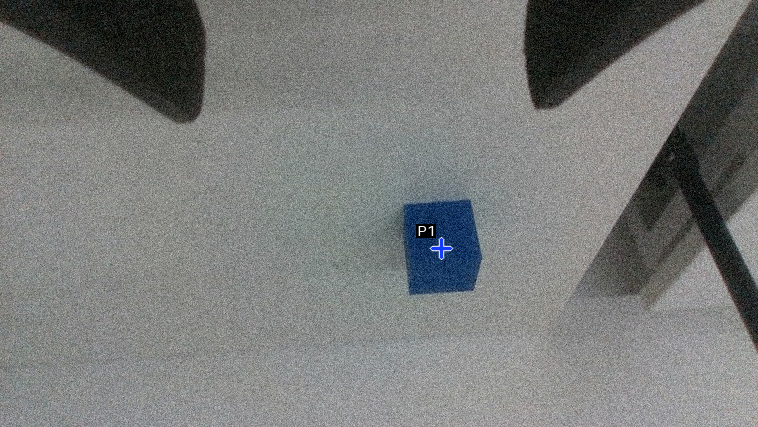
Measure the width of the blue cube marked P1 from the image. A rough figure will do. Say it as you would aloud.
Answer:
fifty-three millimetres
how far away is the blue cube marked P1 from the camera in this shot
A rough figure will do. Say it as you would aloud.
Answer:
three hundred seventy-two millimetres
